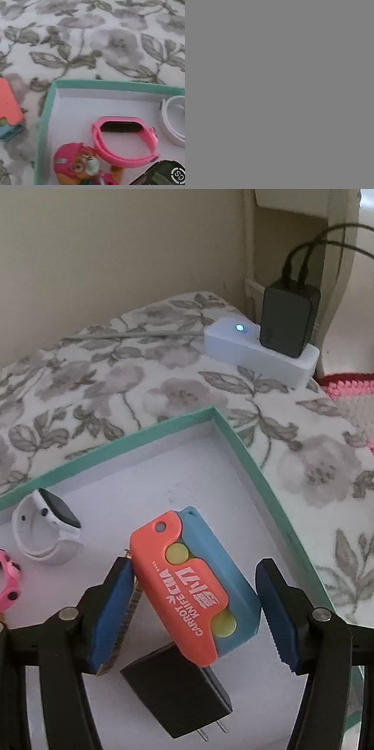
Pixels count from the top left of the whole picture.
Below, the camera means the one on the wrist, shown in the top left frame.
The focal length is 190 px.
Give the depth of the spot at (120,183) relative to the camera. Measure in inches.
~6.5 in
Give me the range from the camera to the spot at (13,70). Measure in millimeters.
~244 mm
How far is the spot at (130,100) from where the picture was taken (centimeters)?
~21.2 cm
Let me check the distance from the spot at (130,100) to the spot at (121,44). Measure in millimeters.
~90 mm
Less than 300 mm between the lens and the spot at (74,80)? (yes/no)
yes
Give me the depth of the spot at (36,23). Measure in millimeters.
~294 mm
